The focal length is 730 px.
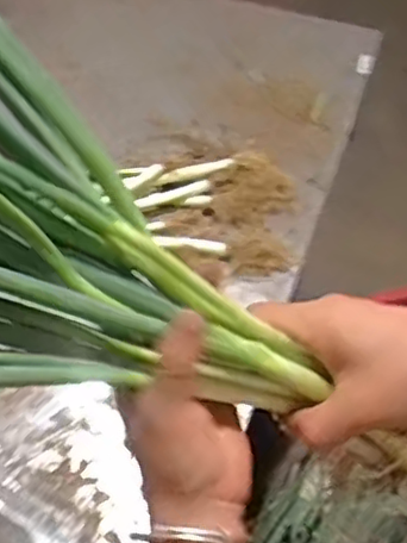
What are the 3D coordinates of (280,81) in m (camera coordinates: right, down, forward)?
(0.101, -0.250, 0.956)

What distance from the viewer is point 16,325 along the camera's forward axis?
0.367 m

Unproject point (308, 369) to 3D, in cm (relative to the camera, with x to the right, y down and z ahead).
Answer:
(5.7, 5.3, 42.0)

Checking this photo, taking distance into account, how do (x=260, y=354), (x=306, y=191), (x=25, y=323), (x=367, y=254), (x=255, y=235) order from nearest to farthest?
(x=25, y=323) < (x=260, y=354) < (x=255, y=235) < (x=306, y=191) < (x=367, y=254)

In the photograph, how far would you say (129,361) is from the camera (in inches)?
15.09

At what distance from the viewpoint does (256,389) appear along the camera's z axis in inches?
16.25

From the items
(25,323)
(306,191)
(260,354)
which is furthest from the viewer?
(306,191)

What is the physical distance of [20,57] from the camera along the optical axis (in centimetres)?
36.8

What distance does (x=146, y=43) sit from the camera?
1006 millimetres

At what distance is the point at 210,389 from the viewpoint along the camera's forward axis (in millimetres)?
406

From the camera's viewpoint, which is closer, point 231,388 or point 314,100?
point 231,388

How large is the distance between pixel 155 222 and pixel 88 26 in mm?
375

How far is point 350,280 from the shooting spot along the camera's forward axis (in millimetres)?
2178

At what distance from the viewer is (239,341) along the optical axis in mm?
402

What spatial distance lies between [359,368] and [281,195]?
0.456m

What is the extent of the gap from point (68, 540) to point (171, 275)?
31.0 cm

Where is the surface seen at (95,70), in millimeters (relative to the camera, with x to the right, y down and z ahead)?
(-150, -281, 989)

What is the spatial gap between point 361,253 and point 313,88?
4.162ft

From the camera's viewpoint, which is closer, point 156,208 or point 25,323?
point 25,323

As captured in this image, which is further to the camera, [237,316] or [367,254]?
[367,254]

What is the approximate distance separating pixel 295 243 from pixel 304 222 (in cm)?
2.6

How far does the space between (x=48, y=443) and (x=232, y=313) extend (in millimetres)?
314

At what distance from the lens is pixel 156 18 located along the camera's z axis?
39.93 inches
